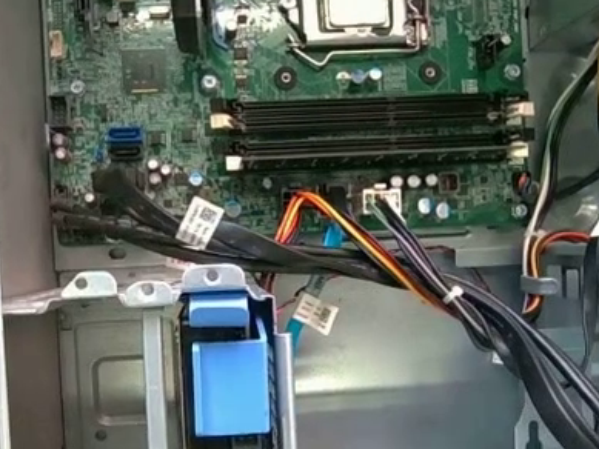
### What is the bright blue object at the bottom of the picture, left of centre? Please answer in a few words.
A blue plastic drive caddy

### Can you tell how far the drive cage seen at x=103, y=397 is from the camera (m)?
0.307

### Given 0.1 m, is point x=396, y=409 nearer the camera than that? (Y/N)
N

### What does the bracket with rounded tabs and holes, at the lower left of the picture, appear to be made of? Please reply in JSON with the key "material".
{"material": "metal"}

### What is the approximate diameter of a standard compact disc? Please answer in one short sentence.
A standard compact disc is approximately 12 centimetres in diameter.

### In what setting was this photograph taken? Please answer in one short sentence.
It was taken looking into the open case of a desktop computer.

